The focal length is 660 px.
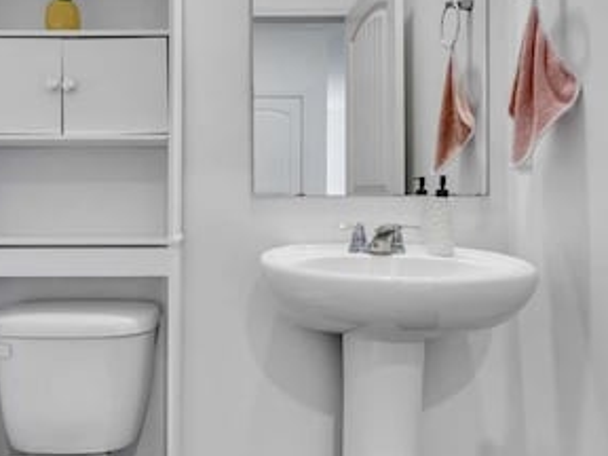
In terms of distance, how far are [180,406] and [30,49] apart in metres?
0.98

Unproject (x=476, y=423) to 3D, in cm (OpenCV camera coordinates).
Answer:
(46, 53, 192)

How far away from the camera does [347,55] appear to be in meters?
1.81

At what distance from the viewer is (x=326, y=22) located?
5.87 ft

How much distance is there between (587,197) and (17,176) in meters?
1.43

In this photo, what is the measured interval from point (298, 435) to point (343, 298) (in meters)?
0.68

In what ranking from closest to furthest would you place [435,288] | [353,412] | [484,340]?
[435,288], [353,412], [484,340]

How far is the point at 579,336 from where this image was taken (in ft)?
5.04

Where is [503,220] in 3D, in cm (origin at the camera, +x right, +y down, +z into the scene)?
(54, -2, 189)

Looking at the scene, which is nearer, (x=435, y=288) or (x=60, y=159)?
(x=435, y=288)

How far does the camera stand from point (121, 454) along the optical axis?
71.2 inches

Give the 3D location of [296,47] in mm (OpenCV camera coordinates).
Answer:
(-25, -496, 1785)

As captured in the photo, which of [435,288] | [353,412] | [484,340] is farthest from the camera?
[484,340]

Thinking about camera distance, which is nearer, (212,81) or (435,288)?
(435,288)

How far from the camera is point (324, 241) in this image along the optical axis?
1.84m

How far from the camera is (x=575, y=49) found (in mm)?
1512

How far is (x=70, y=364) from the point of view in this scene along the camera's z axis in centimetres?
156

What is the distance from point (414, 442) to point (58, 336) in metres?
0.86

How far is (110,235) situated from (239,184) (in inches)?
15.1

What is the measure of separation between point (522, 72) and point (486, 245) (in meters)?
0.51

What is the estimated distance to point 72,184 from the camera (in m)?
1.78

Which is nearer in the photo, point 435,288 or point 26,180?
point 435,288

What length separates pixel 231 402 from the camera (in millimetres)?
1830
